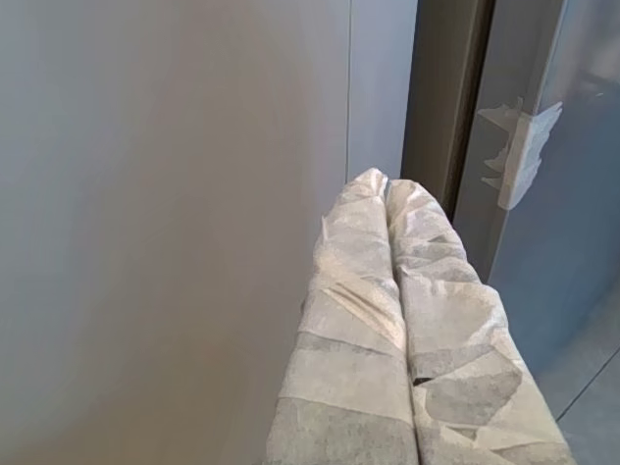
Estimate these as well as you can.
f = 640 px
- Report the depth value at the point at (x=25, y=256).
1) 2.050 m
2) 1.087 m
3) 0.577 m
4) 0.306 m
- 4) 0.306 m
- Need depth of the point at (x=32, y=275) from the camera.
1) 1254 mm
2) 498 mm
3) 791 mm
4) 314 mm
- 4) 314 mm
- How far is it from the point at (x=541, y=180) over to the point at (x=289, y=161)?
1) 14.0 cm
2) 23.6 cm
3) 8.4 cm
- 2) 23.6 cm
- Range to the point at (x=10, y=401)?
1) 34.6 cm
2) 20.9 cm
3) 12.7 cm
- 1) 34.6 cm
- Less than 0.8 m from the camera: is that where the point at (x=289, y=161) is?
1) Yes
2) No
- 1) Yes
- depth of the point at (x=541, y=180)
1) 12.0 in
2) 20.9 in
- 2) 20.9 in
